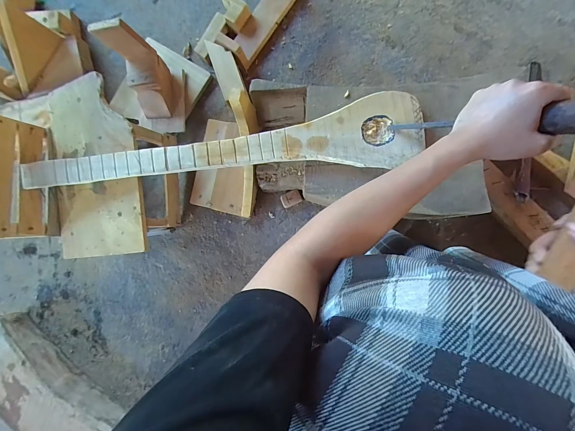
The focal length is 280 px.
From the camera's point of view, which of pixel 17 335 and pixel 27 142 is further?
pixel 17 335

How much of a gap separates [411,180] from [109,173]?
474 mm

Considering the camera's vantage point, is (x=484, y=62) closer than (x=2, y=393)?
Yes

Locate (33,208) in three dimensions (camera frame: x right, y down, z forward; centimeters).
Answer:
(-45.9, -1.3, 51.3)

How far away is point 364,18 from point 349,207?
0.58 m

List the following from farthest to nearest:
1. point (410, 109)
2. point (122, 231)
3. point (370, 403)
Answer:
point (122, 231) → point (410, 109) → point (370, 403)

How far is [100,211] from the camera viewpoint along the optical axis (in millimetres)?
521

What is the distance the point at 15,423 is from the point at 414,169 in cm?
102.4

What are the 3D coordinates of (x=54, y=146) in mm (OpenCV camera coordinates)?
(-458, -137, 557)

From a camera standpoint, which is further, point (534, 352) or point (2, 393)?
point (2, 393)

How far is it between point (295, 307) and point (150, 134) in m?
0.53

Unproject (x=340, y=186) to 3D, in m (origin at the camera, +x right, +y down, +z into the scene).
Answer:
(0.086, -0.048, 0.461)

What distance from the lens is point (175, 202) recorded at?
66.6cm

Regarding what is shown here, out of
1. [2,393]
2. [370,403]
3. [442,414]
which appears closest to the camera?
[442,414]

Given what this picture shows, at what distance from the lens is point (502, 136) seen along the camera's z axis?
0.31 meters

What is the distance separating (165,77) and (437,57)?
600 millimetres

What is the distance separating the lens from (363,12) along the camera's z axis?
642mm

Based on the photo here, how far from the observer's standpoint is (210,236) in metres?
0.67

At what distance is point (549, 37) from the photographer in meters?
0.58

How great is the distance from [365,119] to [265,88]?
7.15 inches

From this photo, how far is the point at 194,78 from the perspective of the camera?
2.236 feet

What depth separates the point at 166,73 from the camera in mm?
653

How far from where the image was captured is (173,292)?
2.219 ft
